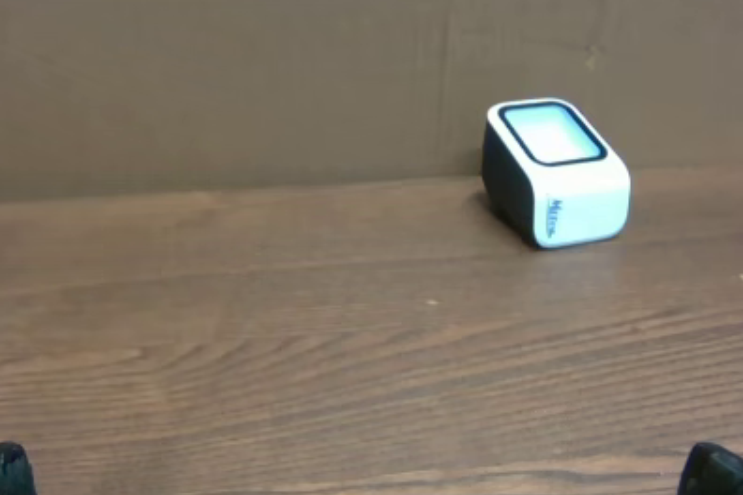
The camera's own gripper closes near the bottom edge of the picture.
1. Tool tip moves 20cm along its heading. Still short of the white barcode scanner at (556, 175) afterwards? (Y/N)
Y
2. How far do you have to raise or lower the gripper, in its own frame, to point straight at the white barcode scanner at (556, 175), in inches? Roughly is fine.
Move the gripper 3in down.
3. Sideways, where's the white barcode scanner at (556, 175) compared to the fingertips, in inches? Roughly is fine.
Around 7in to the right.
